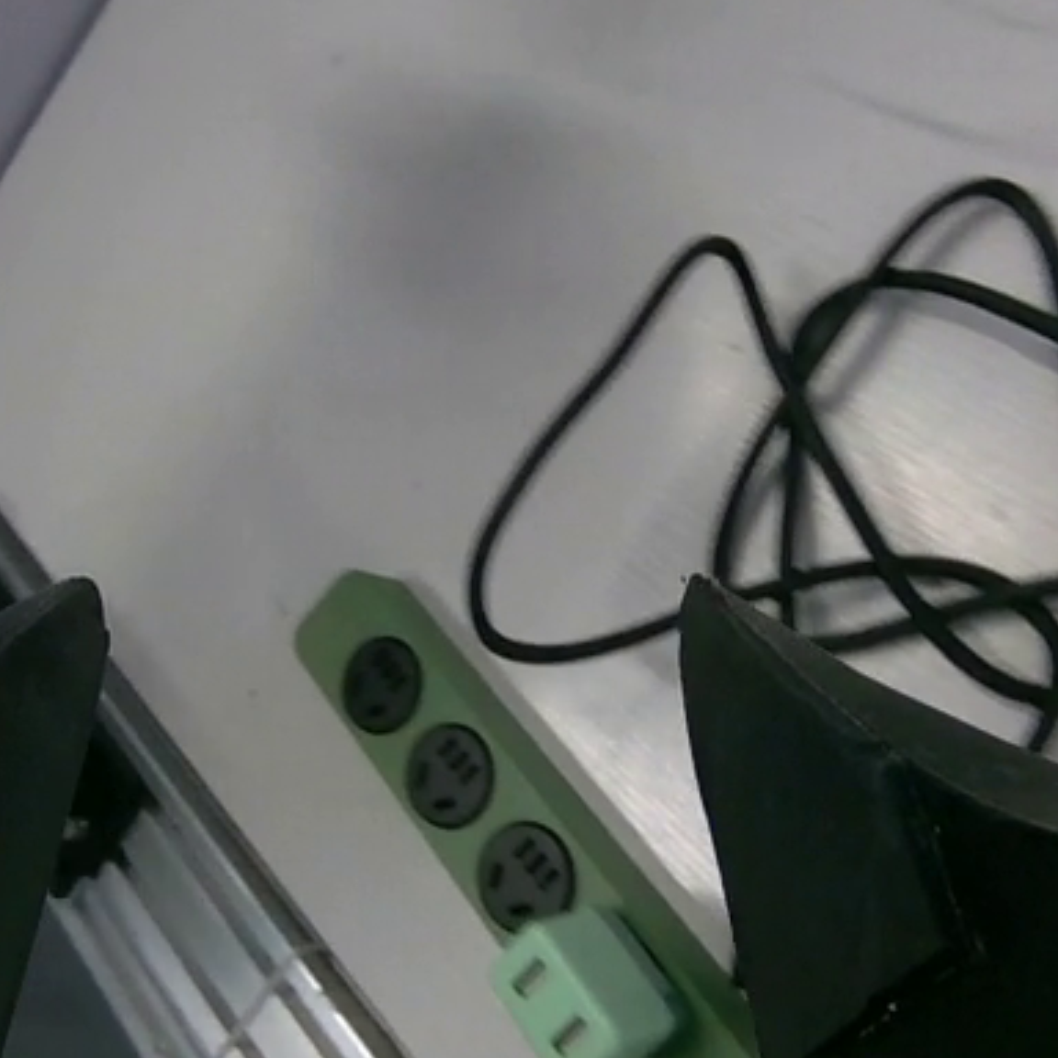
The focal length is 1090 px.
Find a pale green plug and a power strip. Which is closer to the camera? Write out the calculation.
Pale green plug: at (588, 1001), depth ~ 29.1 cm
Power strip: at (502, 822), depth ~ 37.2 cm
Comparison: 29.1 < 37.2
Closer: pale green plug
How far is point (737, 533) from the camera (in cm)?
38.1
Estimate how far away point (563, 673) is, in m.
0.41
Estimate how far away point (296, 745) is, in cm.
46.3
